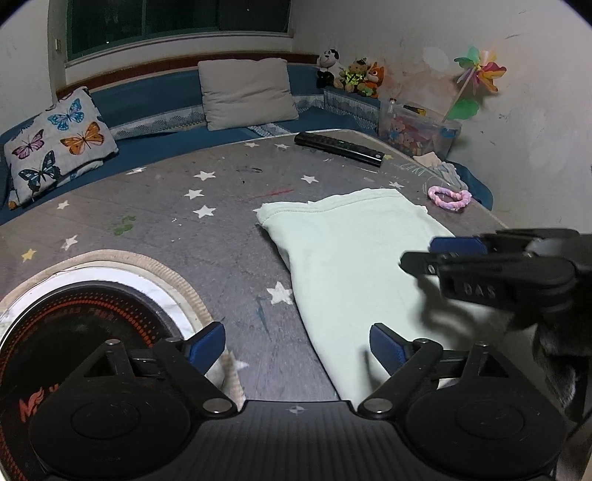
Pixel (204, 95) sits 1.38m from the camera.
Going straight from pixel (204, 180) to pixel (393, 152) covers 0.38m.
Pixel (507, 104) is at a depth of 0.93m.
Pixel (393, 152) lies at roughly 0.51m from the camera.
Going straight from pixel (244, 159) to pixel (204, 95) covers 1.37m.
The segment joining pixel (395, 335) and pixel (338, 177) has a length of 0.32m.
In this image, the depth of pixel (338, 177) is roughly 0.39m.
